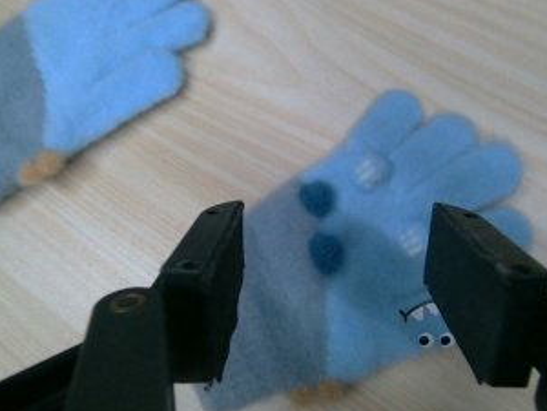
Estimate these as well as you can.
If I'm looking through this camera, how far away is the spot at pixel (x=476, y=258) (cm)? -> 7.5 centimeters
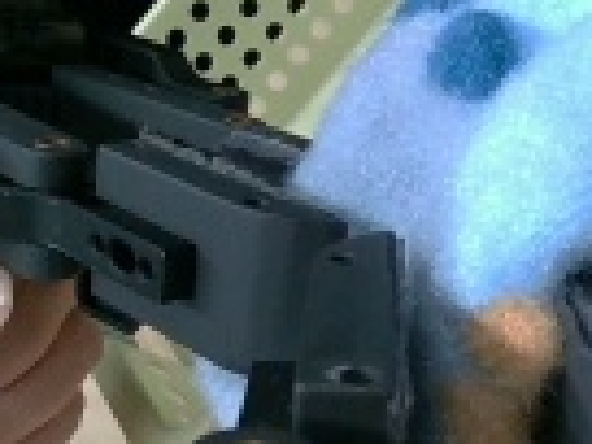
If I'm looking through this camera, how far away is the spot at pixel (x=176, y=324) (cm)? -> 13.4 centimeters
